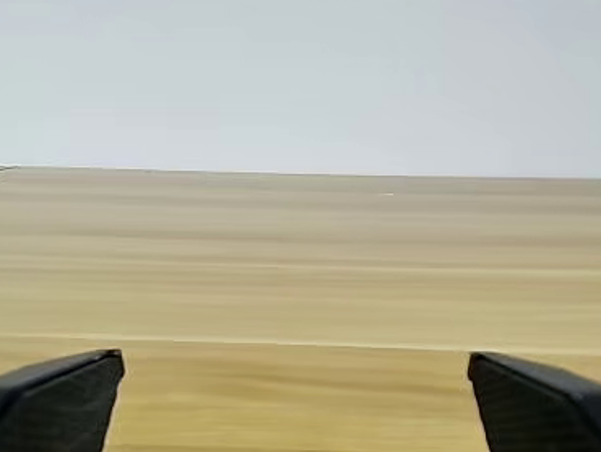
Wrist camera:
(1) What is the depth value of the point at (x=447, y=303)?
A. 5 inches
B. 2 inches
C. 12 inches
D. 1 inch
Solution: C
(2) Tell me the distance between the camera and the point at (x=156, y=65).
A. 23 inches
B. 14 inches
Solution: A
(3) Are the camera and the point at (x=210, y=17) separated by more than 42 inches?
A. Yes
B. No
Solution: B
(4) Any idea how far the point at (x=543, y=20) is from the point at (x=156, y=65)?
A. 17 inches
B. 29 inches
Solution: A
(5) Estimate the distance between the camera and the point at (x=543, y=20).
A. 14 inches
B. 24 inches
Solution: B
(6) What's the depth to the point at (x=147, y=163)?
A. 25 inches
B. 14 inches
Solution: A
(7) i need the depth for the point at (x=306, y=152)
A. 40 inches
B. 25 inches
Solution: B
